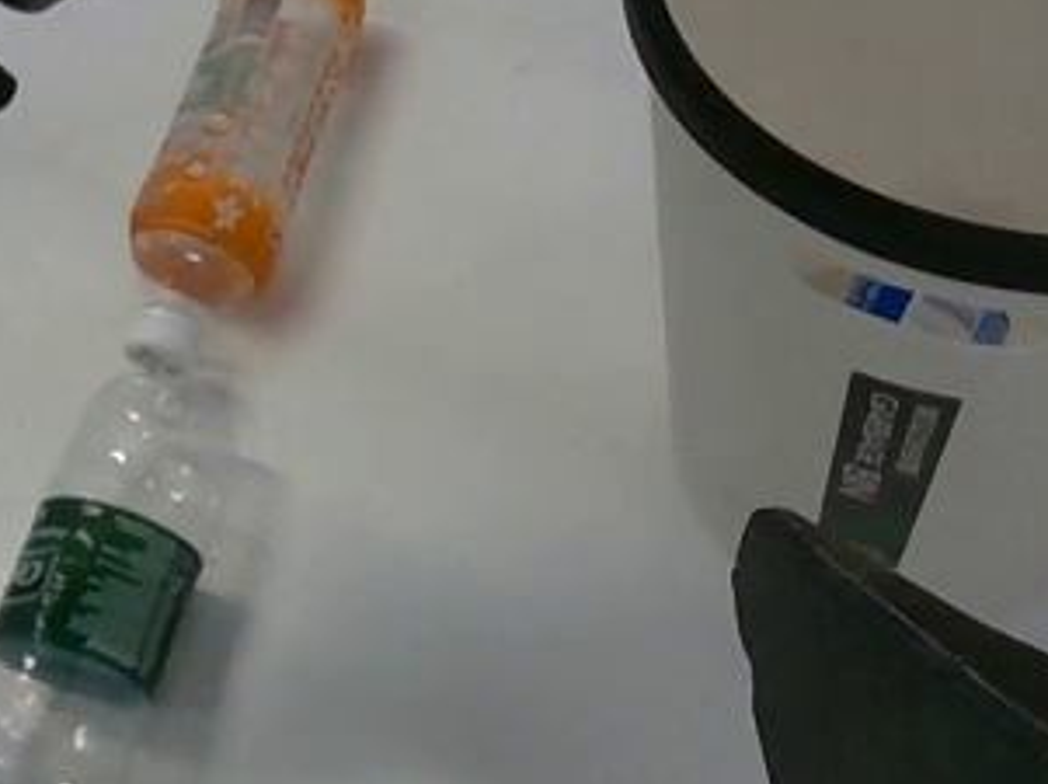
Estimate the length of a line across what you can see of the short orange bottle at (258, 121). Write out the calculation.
Physical span ~ 6.0 cm
Endpoints: (185, 95), (316, 142)
Span in pixels = sqrt((316 - 185)**2 + (142 - 95)**2) = 139 px
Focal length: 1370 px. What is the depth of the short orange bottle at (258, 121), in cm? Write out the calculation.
Distance from the camera = focal length * physical span / span in pixels = 1370 * 6.0 / 139 = 59.1 cm
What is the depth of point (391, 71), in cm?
65.6
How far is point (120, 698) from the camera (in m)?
0.486
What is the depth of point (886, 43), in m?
0.388
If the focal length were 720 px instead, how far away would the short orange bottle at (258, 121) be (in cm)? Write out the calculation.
Distance from the camera = focal length * physical span / span in pixels = 720 * 6.0 / 139 = 31.1 cm
